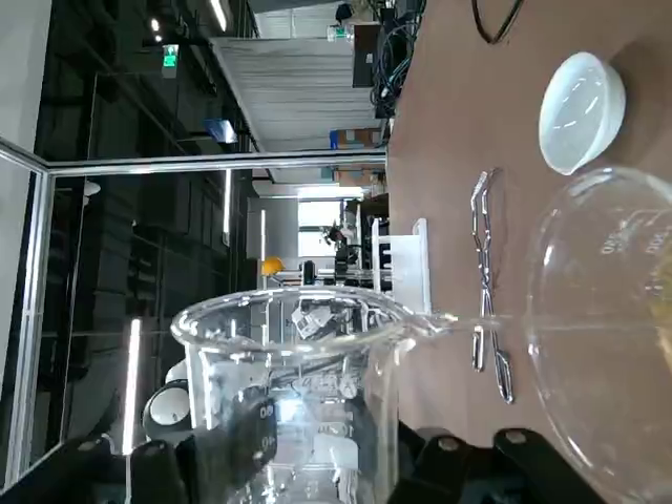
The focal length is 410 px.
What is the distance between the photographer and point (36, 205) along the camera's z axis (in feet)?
4.252

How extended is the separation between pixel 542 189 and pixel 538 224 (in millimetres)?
28

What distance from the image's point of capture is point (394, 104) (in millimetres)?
1089

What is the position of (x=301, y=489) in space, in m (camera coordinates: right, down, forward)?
(-0.009, 0.058, 0.100)

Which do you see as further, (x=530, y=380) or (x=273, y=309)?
(x=530, y=380)

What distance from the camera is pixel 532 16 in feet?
1.084

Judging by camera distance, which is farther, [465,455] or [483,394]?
[483,394]

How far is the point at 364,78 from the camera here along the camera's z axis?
4.080 feet

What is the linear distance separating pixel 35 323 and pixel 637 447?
1520 mm

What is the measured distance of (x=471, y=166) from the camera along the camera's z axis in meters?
0.489

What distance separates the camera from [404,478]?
82 mm

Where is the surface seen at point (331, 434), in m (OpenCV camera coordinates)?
(-0.002, 0.044, 0.099)

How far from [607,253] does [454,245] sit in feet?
1.086

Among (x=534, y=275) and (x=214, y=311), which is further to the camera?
(x=534, y=275)

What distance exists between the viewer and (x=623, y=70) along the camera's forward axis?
22.8cm

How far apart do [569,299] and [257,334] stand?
243 mm

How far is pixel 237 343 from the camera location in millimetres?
95
